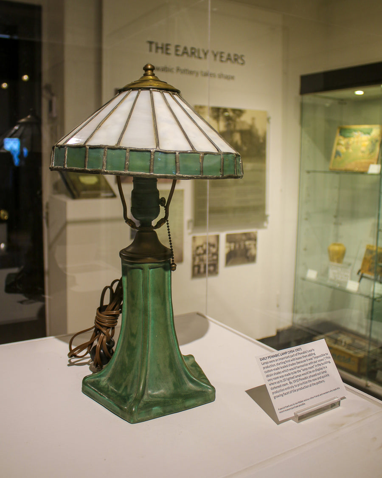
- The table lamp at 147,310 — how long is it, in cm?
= 47.3
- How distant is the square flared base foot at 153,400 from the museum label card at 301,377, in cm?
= 20.2
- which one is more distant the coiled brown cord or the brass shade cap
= coiled brown cord
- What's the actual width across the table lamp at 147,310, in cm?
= 25.8
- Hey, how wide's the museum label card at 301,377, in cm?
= 9.8
